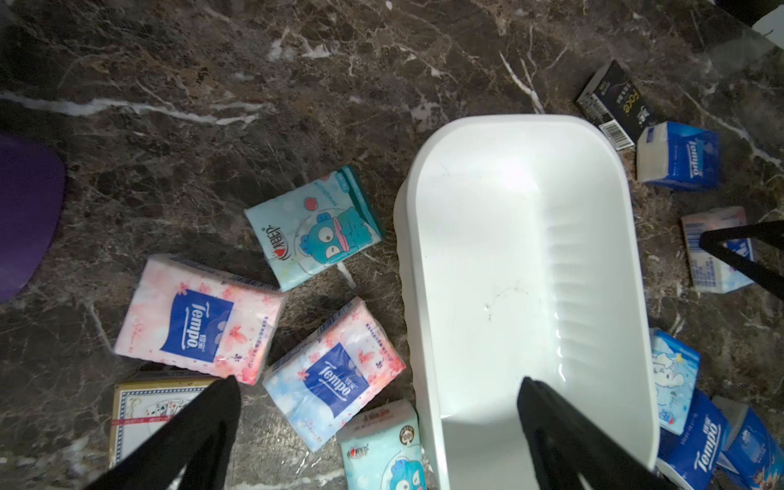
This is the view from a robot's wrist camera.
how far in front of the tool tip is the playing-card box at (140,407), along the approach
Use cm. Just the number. 3.3
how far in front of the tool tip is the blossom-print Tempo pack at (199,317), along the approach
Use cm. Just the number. 5.4
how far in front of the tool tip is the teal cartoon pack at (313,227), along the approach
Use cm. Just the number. 9.2
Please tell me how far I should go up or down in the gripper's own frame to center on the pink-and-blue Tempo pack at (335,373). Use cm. down 5.7
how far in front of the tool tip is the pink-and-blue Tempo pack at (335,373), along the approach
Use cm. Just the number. 5.4
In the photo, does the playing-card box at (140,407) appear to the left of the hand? yes
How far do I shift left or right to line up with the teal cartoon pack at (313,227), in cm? left 4.4
